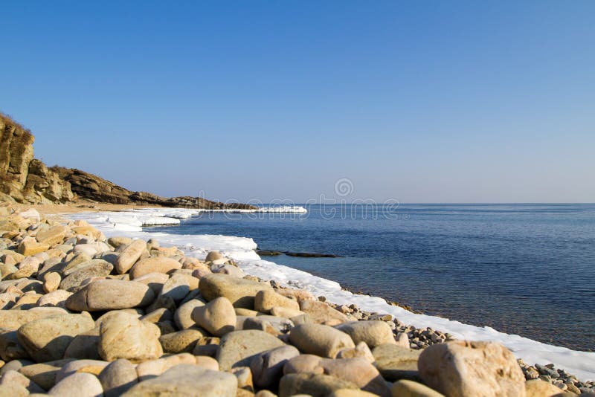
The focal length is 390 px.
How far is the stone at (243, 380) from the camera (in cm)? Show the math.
Opposite edges: (242, 366), (242, 389)
True span: about 20.6 cm
Span in pixels = 389 - 366 = 23 px
Depth = focal length * true span / span in pixels = 390 * 20.6 / 23 = 349.3 cm
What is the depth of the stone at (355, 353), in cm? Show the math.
Opposite edges: (336, 355), (375, 360)
True span: about 39.2 cm
Span in pixels = sqrt((375 - 336)^2 + (360 - 355)^2) = 39 px
Depth = focal length * true span / span in pixels = 390 * 39.2 / 39 = 392.0 cm
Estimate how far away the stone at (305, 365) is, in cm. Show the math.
Opposite edges: (283, 366), (322, 365)
True span: about 35.5 cm
Span in pixels = sqrt((322 - 283)^2 + (366 - 365)^2) = 39 px
Depth = focal length * true span / span in pixels = 390 * 35.5 / 39 = 355.0 cm
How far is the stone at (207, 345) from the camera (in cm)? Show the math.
Opposite edges: (194, 347), (218, 346)
True span: about 26.4 cm
Span in pixels = sqrt((218 - 194)^2 + (347 - 346)^2) = 24 px
Depth = focal length * true span / span in pixels = 390 * 26.4 / 24 = 429.0 cm
